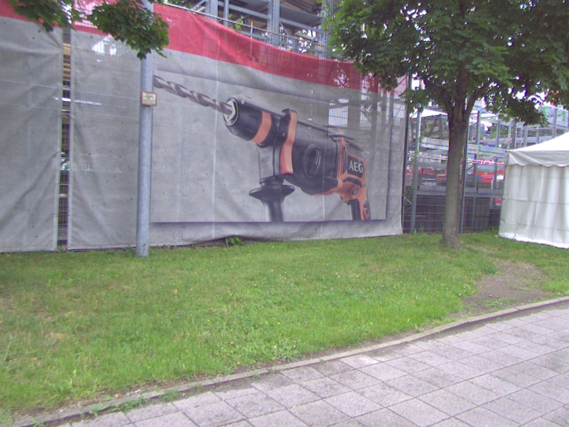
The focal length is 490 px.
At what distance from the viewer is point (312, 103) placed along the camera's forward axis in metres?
10.3

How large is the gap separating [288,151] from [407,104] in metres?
3.87

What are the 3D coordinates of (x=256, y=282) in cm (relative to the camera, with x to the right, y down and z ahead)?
(-37, 84, 631)

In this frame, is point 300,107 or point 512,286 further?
point 300,107

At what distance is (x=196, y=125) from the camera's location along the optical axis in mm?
8909

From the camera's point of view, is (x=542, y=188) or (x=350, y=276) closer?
(x=350, y=276)

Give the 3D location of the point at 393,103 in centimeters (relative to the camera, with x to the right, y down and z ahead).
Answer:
(260, -254, 1181)

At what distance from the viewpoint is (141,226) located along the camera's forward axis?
306 inches

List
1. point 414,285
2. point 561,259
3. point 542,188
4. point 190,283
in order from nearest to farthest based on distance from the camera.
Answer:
point 190,283 < point 414,285 < point 561,259 < point 542,188

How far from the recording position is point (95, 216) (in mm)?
7918

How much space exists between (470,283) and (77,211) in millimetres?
5998

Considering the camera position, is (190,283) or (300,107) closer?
(190,283)

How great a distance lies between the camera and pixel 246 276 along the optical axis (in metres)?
6.62

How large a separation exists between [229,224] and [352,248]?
7.77 feet

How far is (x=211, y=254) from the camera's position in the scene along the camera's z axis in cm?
816

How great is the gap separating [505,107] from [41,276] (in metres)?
10.2

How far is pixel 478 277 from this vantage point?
24.2ft

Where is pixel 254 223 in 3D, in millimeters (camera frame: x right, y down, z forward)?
(-586, 190, 9678)

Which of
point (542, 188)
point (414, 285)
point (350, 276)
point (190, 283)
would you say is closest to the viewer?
point (190, 283)

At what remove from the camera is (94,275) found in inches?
239

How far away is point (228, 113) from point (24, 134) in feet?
11.4

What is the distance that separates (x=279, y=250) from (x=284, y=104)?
3035 millimetres

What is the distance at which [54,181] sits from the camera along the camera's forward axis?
8516 millimetres
